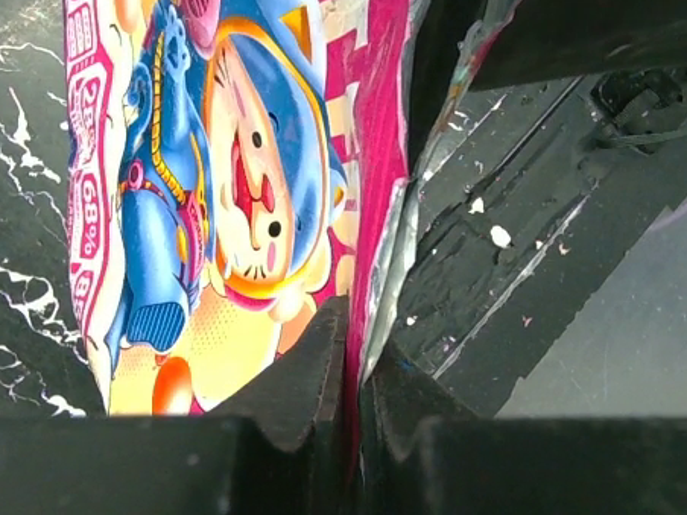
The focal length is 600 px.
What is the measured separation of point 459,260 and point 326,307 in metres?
0.311

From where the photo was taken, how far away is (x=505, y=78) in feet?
0.426

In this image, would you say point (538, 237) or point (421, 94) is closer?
point (421, 94)

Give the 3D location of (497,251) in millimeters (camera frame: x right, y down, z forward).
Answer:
(114, -5, 437)

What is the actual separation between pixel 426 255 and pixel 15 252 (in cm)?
27.0

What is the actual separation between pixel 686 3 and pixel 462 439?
0.320ft

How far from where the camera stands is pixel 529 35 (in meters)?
0.122

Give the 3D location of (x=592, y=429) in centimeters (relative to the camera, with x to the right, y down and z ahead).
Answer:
(1.4, 1.0, 3.4)

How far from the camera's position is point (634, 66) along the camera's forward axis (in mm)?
113

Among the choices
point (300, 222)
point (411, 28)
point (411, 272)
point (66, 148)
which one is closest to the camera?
point (411, 28)

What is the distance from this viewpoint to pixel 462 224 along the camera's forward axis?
433mm

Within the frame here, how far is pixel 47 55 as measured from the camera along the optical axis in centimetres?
37.5

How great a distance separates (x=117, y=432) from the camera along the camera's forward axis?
34 millimetres

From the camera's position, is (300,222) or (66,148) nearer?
(300,222)

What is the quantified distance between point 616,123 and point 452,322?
0.648 feet

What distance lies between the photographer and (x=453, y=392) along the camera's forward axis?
1.409 feet

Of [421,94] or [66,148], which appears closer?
[421,94]

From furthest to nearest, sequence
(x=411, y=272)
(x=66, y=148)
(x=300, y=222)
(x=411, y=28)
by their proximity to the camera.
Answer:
(x=411, y=272), (x=66, y=148), (x=300, y=222), (x=411, y=28)

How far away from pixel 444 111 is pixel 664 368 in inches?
17.81

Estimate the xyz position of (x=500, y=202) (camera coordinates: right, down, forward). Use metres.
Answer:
(0.117, -0.041, 0.437)

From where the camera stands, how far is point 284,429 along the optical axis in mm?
76

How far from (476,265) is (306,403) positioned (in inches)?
14.22

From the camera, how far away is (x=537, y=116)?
0.440m
